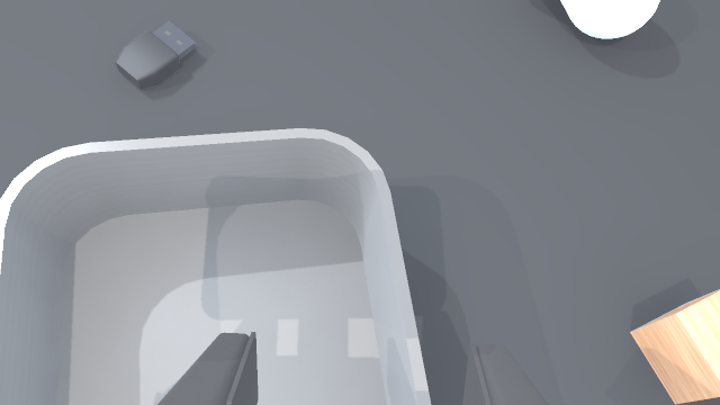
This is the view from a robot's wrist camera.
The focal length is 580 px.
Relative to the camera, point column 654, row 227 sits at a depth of 8.4in.
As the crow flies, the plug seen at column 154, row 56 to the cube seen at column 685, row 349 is 7.8in.
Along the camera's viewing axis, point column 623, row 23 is 8.9in out.
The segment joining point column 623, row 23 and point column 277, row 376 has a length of 7.2in.
